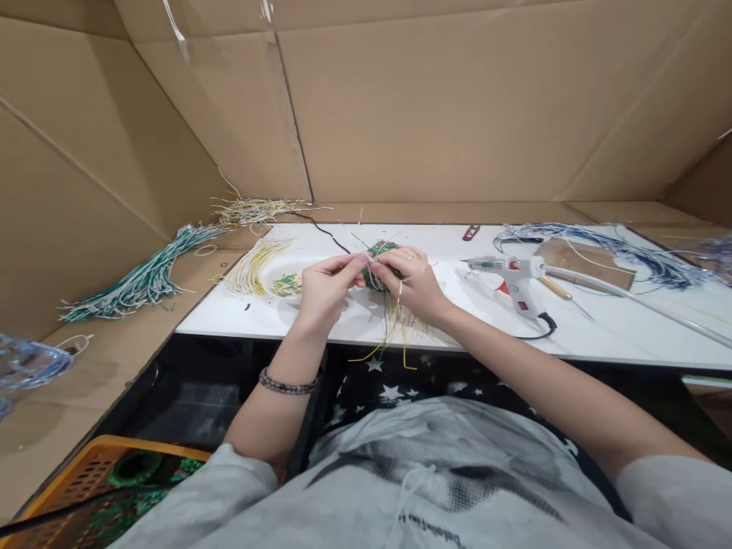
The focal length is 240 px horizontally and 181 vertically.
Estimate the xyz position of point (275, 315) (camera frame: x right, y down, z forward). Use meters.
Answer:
(-0.139, 0.082, 0.358)

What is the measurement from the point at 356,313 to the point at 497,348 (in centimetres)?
18.1

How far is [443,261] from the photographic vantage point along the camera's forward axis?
0.47m

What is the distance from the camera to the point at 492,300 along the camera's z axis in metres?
0.38

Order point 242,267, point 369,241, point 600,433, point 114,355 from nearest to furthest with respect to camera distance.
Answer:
point 600,433
point 114,355
point 242,267
point 369,241

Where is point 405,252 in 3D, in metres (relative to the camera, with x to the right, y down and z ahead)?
(0.051, -0.039, 0.318)

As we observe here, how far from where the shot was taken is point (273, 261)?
1.505 ft

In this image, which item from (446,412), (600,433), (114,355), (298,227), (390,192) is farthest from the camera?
(390,192)

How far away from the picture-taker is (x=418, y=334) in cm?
32.5

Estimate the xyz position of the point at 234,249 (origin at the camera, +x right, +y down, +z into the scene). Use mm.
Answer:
(-291, -75, 514)

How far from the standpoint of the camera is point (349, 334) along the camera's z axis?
32.8 centimetres

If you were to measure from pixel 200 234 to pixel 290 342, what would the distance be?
0.48 meters

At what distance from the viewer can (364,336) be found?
327 millimetres

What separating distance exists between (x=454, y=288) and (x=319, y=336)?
0.25 meters

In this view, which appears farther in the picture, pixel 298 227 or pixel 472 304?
pixel 298 227

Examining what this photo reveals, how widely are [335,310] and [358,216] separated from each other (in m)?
0.46

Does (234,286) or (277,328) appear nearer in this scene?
(277,328)

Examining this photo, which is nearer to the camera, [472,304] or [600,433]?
[600,433]

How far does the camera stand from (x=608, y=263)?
17.12 inches

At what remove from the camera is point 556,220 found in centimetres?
60.2

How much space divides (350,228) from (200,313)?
0.40m

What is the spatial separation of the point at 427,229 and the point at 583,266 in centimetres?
29.9

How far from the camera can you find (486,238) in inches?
21.09
